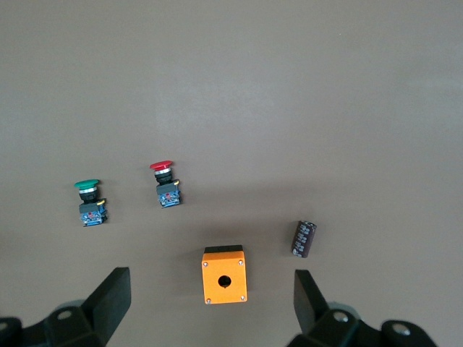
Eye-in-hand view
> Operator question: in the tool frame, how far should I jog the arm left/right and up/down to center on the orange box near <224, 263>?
0.1 cm to the left; 12.4 cm down
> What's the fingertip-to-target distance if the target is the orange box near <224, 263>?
Around 31.8 cm
